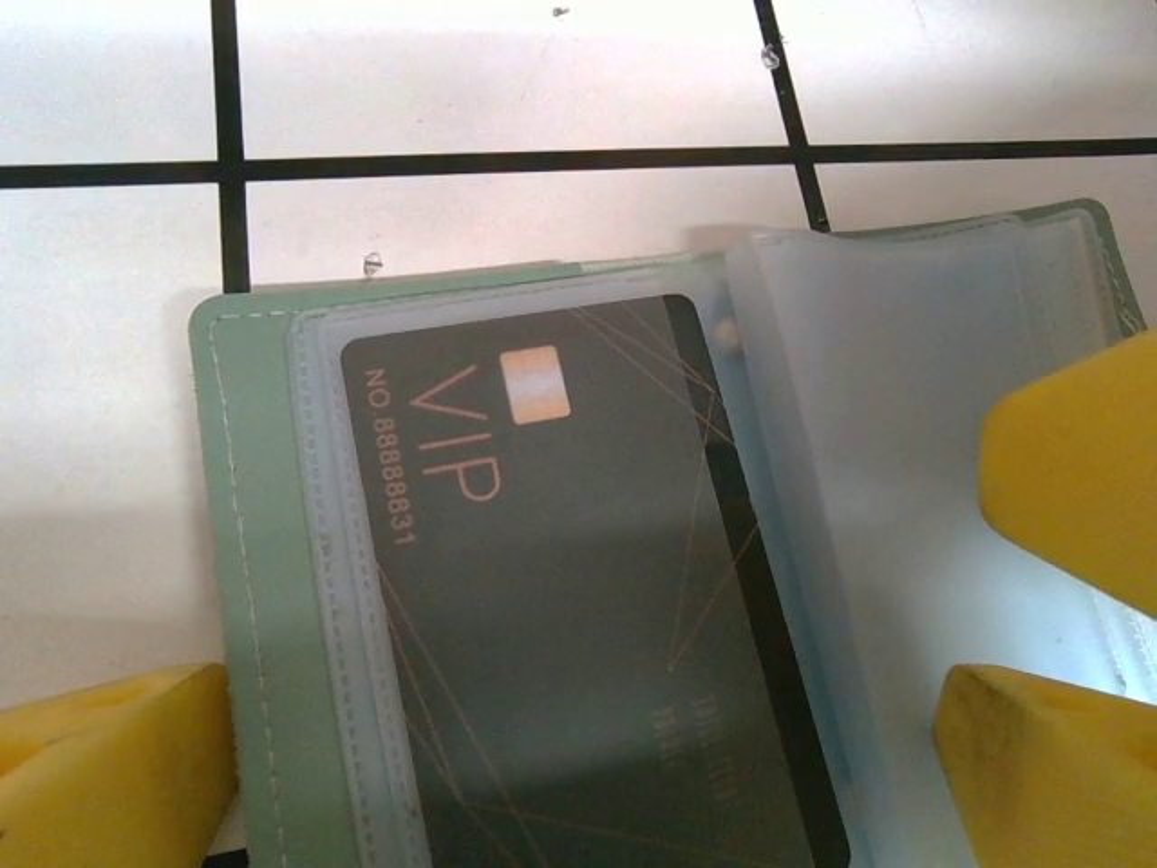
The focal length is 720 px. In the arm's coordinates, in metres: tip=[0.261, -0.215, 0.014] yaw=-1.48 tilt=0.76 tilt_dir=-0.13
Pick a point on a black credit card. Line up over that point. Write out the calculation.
Black credit card: pixel (604, 700)
Where the gripper would land: (585, 698)
Gap right in the picture ≈ 0.002 m
Gap up in the picture ≈ 0.000 m
Picture right, in the arm's axes = (cos(yaw), sin(yaw)) = (cos(-1.48), sin(-1.48)) = (0.091, -0.996)
Picture up, in the arm's axes = (-sin(yaw), cos(yaw)) = (0.996, 0.091)
Move = gap right × picture right + gap up × picture up = 0.002 × (0.091, -0.996) + 0.000 × (0.996, 0.091) = (0.000, -0.002) m
Target = tip + move = (0.261, -0.215) + (0.000, -0.002) = (0.261, -0.217) m
Distance to move = √(0.000² + (-0.002)²) = 0.002 m
Lined up before the move (within 0.02 m)? 0.002 < 0.02, so yes
